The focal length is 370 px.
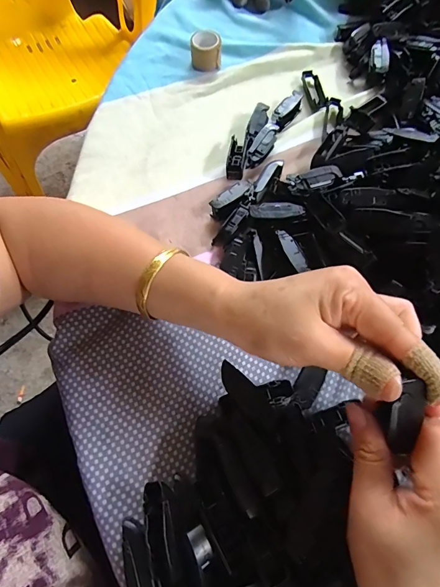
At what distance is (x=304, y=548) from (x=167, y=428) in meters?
0.119

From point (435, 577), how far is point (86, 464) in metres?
0.221

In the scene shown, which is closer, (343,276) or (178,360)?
(343,276)

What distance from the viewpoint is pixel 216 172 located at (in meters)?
0.365

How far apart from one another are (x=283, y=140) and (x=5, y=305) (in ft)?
1.002

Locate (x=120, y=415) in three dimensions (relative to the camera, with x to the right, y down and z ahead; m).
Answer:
(-0.076, 0.094, 0.281)

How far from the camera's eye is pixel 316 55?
424 mm

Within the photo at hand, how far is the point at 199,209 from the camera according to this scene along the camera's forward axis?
347 mm

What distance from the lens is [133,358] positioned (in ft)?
0.968

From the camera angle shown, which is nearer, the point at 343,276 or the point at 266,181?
the point at 343,276

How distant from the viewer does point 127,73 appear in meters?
0.421

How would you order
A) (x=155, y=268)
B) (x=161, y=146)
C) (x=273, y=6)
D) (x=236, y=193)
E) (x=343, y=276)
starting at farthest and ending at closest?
(x=273, y=6), (x=161, y=146), (x=236, y=193), (x=155, y=268), (x=343, y=276)

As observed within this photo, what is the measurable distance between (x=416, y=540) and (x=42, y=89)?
1.321 meters

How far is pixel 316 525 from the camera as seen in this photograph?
0.222 meters

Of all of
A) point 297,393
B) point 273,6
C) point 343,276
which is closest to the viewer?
point 343,276

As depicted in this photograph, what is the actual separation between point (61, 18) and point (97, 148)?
3.784 feet

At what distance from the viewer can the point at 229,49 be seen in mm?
424

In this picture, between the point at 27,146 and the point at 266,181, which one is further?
the point at 27,146

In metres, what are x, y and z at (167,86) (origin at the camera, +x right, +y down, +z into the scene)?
(-0.059, -0.232, 0.410)

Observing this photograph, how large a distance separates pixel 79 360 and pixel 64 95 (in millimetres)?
1077

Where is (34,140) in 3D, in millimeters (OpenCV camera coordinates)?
(-510, -419, 1005)

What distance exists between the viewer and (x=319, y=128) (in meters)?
0.385

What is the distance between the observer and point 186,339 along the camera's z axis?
0.301 meters
